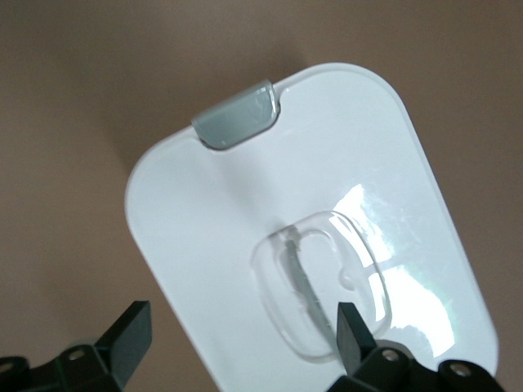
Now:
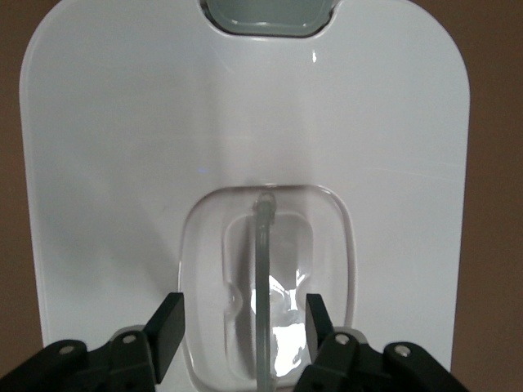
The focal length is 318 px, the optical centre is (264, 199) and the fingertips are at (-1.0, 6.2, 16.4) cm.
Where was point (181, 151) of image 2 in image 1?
[230, 227]
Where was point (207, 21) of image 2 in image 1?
[210, 150]
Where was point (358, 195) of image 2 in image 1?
[350, 203]
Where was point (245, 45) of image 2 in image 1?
[238, 151]
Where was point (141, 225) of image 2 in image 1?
[228, 279]
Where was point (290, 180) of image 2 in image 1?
[301, 214]
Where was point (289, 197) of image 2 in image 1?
[306, 224]
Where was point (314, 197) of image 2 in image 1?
[321, 217]
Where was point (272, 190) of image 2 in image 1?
[294, 225]
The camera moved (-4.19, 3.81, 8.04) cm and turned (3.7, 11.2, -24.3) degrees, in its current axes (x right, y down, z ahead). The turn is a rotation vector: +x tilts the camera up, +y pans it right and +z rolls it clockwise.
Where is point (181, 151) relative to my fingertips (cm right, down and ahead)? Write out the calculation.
In image 1: (230, 227)
Lens distortion: small
Without the rotation = (230, 227) rotated by (-3.7, -11.2, 24.3) degrees = (153, 218)
Disparity in y = 218 - 151 = 67 px
Pixels from centre = 218 - 199 = 19 px
Depth = (focal length * move down - pixels from centre * move ahead) / disparity = (318 * 3.81 - 19 * 8.04) / 67 = (1211.58 - 152.76) / 67 = 1058.82 / 67 = 15.8 cm
Right of the camera = (x - centre x) * depth / focal length = (181 - 264) * 15.8 / 318 = -4.1 cm
Down from the camera = (y - centre y) * depth / focal length = (151 - 199) * 15.8 / 318 = -2.4 cm
Offset = (right, down, depth) - fingertips = (-4.1, -2.4, 15.8) - (-1.0, 6.2, 16.4) = (-3.1, -8.6, -0.6) cm
Between the fingers? no
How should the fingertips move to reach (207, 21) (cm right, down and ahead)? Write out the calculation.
In image 1: (210, 150)
Lens distortion: small
Without the rotation = (210, 150) rotated by (-3.7, -11.2, 24.3) degrees = (168, 137)
Disparity in y = 137 - 21 = 116 px
Pixels from centre = 137 - 199 = -62 px
Depth = (focal length * move down - pixels from centre * move ahead) / disparity = (318 * 3.81 - (-62) * 8.04) / 116 = (1211.58 - (-498.48)) / 116 = 1710.06 / 116 = 14.7 cm
Right of the camera = (x - centre x) * depth / focal length = (207 - 264) * 14.7 / 318 = -2.6 cm
Down from the camera = (y - centre y) * depth / focal length = (21 - 199) * 14.7 / 318 = -8.2 cm
Offset = (right, down, depth) - fingertips = (-2.6, -8.2, 14.7) - (-1.0, 6.2, 16.4) = (-1.6, -14.4, -1.7) cm
Between the fingers? no
